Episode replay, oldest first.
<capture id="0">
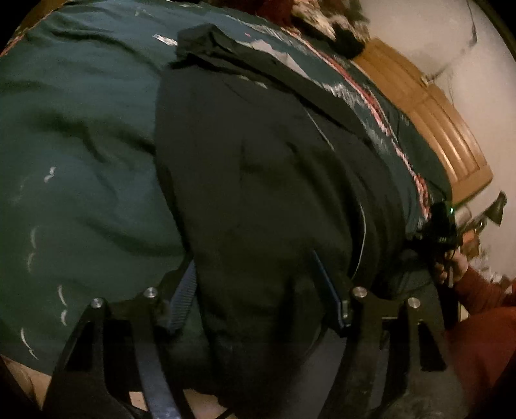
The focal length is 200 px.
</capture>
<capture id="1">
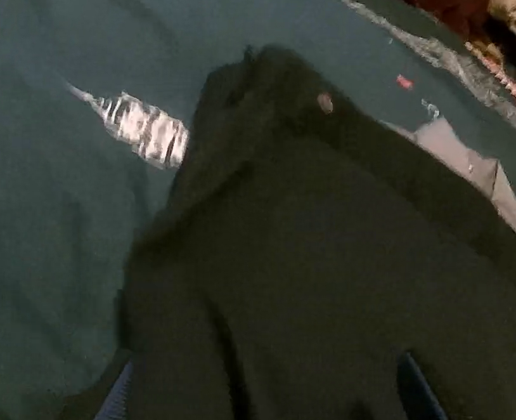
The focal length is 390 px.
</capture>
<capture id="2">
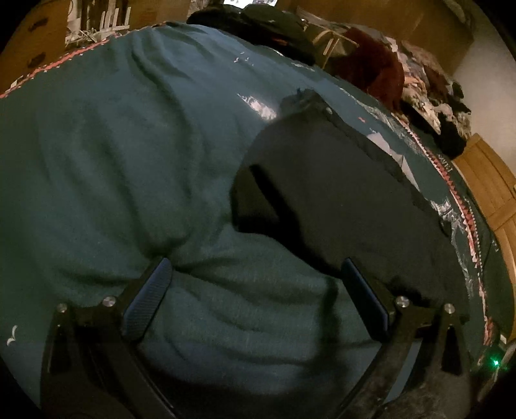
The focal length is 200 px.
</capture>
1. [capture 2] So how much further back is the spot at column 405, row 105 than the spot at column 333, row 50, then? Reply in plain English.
About 365 millimeters further away.
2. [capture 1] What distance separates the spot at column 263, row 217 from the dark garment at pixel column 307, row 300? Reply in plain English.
They're about 48 millimeters apart.
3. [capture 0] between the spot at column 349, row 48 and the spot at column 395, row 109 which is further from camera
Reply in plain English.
The spot at column 349, row 48 is further.
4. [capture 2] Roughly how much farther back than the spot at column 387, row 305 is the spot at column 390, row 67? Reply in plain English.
Roughly 782 millimeters.
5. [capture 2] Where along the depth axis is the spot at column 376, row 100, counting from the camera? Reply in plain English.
Roughly 999 millimeters.
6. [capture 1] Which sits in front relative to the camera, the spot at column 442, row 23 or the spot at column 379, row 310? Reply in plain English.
The spot at column 379, row 310, I think.
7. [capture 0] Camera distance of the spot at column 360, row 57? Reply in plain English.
Maybe 1083 millimeters.
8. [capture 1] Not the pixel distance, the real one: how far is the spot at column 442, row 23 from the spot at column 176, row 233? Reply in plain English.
approx 1352 millimeters
